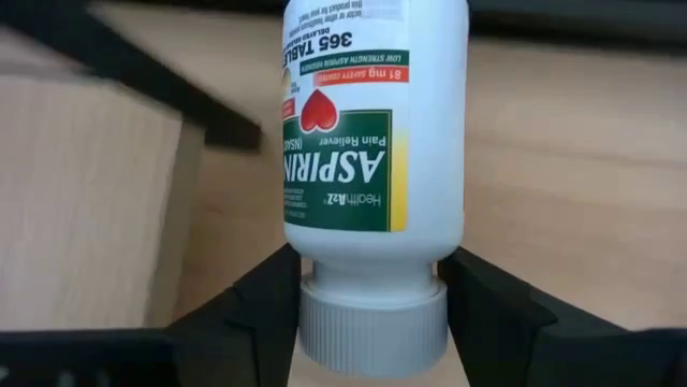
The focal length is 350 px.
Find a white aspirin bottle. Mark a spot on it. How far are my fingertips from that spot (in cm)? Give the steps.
Where the fingertips would meet: pixel (374, 256), depth ~ 10.9 cm
White aspirin bottle: pixel (376, 52), depth ~ 7.7 cm
Forward = object depth - fingertip depth = 7.7 - 10.9 = -3.2 cm
Right of the fingertips ~ -0.3 cm
Down from the fingertips ~ -5.1 cm
Total distance = sqrt(forward**2 + right**2 + down**2) = sqrt((-3.2)**2 + (-0.3)**2 + (-5.1)**2) = 6.0 cm
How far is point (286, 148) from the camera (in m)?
0.089
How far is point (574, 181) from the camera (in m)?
0.119
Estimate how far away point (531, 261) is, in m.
0.120
